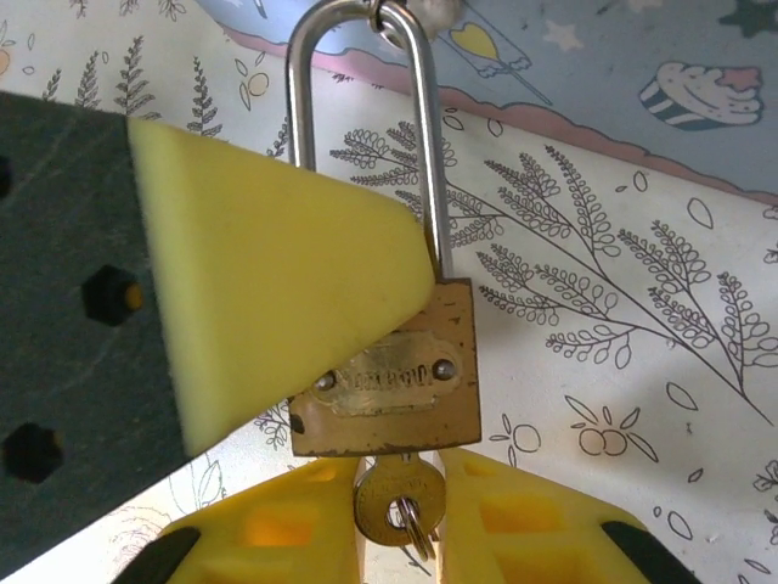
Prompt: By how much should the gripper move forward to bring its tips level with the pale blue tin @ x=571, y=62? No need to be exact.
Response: 0.03 m

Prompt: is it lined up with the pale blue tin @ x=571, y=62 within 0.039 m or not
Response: no

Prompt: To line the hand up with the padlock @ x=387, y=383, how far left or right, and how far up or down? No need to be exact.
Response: left by 0.00 m / up by 0.03 m

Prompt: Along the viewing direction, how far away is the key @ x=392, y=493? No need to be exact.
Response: 0.08 m

